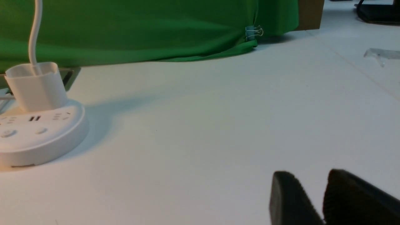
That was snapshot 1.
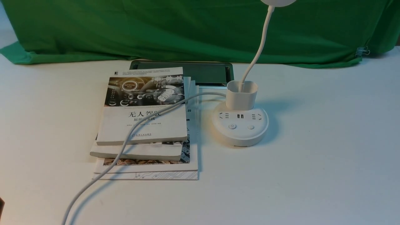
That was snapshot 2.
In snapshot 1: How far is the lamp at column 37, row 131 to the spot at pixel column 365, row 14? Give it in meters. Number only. 0.86
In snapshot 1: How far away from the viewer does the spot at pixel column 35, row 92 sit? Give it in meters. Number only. 0.41
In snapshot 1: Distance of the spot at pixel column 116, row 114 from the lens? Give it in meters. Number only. 0.46
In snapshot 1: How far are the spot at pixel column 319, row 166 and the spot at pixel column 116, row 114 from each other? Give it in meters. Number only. 0.32
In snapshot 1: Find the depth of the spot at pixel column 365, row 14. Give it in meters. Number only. 0.81
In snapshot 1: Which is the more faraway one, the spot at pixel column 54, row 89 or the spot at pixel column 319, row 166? spot at pixel column 54, row 89
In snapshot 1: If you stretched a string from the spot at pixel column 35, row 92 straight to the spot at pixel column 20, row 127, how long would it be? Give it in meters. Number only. 0.05
